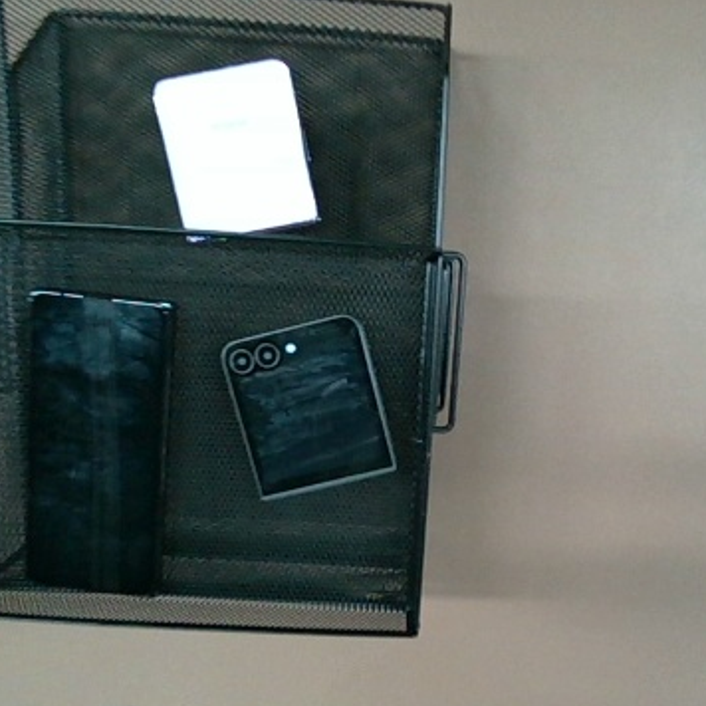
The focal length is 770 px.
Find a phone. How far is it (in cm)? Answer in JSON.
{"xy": [102, 352], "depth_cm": 40.1}
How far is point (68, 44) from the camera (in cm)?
46.9
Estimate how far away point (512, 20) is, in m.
0.475
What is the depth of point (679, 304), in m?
0.515
